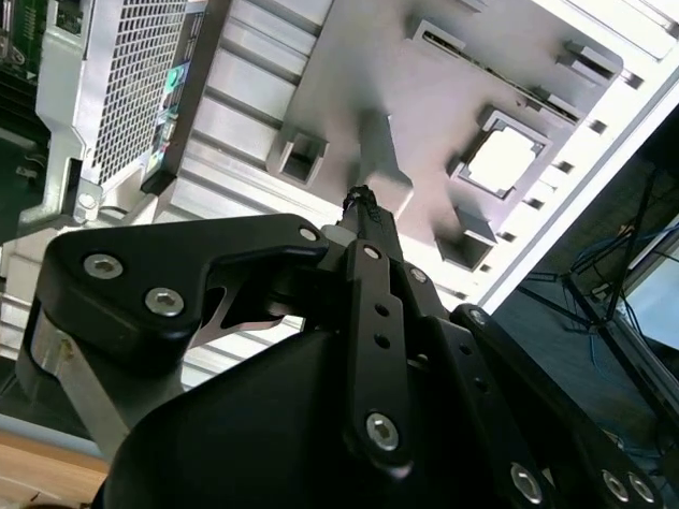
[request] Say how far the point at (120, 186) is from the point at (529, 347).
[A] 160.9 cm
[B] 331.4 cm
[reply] [A]
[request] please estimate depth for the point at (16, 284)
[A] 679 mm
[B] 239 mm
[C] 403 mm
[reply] [B]
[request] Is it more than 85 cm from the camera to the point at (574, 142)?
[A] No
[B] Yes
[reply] [A]
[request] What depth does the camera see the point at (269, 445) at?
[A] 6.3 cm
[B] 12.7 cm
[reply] [A]
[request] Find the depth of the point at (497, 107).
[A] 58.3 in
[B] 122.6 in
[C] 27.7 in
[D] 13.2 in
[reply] [D]
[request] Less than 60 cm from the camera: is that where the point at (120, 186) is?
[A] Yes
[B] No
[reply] [A]
